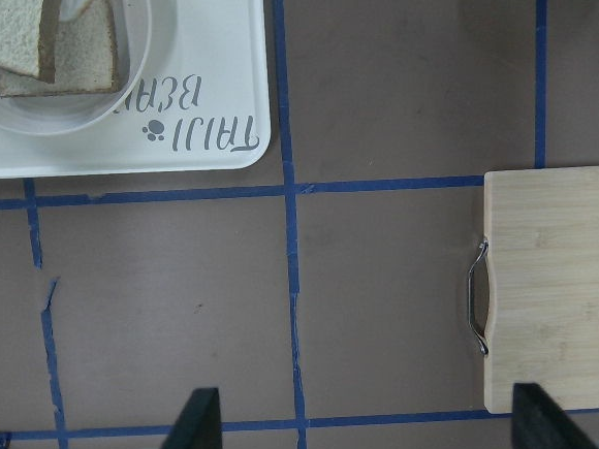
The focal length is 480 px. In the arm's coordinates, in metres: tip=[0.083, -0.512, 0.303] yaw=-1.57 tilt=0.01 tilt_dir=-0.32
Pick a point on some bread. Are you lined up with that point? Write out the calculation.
Bread: pixel (28, 1)
Where the gripper would land: (339, 257)
Error right in the picture ≈ -0.248 m
Error up in the picture ≈ 0.222 m
Picture right, in the arm's axes = (cos(yaw), sin(yaw)) = (cos(-1.57), sin(-1.57)) = (0.001, -1.000)
Picture up, in the arm's axes = (-sin(yaw), cos(yaw)) = (1.000, 0.001)
Move = error right × picture right + error up × picture up = -0.248 × (0.001, -1.000) + 0.222 × (1.000, 0.001) = (0.222, 0.248) m
Target = tip + move = (0.083, -0.512) + (0.222, 0.248) = (0.305, -0.264) m
Distance to move = √(0.222² + 0.248²) = 0.333 m
Lined up (within 0.02 m)? 0.333 ≥ 0.02, so no
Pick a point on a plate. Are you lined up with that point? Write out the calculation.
Plate: pixel (60, 115)
Where the gripper would land: (339, 257)
Error right in the picture ≈ -0.258 m
Error up in the picture ≈ 0.140 m
Picture right, in the arm's axes = (cos(yaw), sin(yaw)) = (cos(-1.57), sin(-1.57)) = (0.001, -1.000)
Picture up, in the arm's axes = (-sin(yaw), cos(yaw)) = (1.000, 0.001)
Move = error right × picture right + error up × picture up = -0.258 × (0.001, -1.000) + 0.140 × (1.000, 0.001) = (0.140, 0.258) m
Target = tip + move = (0.083, -0.512) + (0.140, 0.258) = (0.223, -0.254) m
Distance to move = √(0.140² + 0.258²) = 0.294 m
Lined up (within 0.02 m)? 0.294 ≥ 0.02, so no
